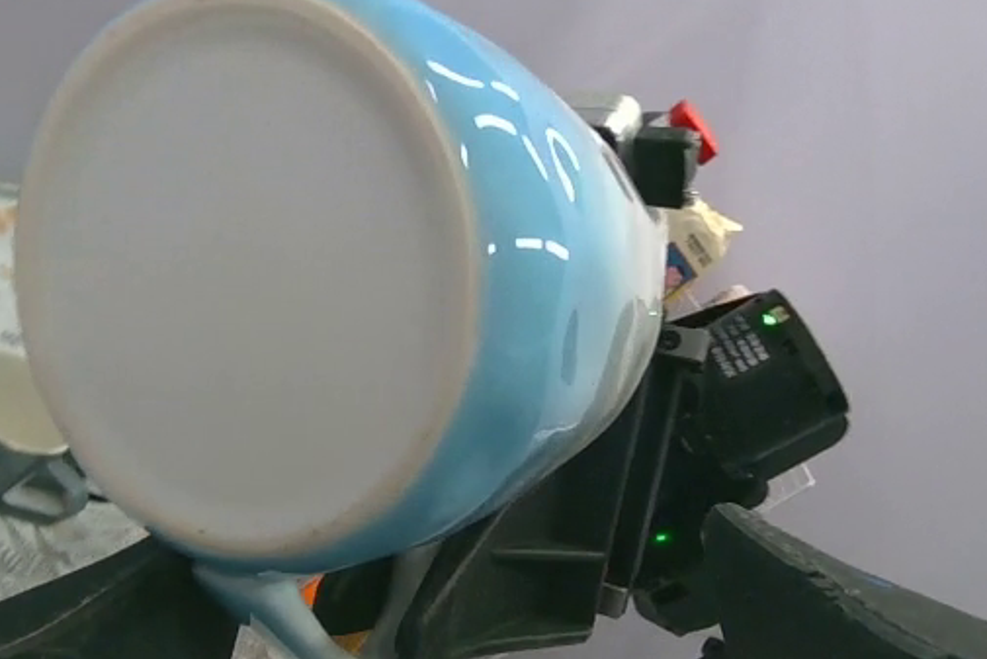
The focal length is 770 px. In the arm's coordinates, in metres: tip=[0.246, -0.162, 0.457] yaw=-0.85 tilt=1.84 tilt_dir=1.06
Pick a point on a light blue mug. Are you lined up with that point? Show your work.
Light blue mug: at (337, 270)
Going straight down, the gripper lands at: (329, 621)
Gap right in the image ≈ -0.054 m
Gap up in the image ≈ -0.039 m, after correcting for the viewing angle (in raw pixels, the point is above the landing spot)
Image right, in the arm's axes = (cos(yaw), sin(yaw)) = (cos(-0.85), sin(-0.85)) = (0.660, -0.751)
Image up, in the arm's axes = (-sin(yaw), cos(yaw)) = (0.751, 0.660)
Move = gap right × image right + gap up × image up = -0.054 × (0.660, -0.751) + (-0.039) × (0.751, 0.660) = (-0.065, 0.015) m
Goal = tip + move = (0.246, -0.162) + (-0.065, 0.015) = (0.181, -0.147) m
Distance to move = √((-0.065)² + 0.015²) = 0.067 m
Lined up (within 0.02 m)? 0.067 ≥ 0.02, so no
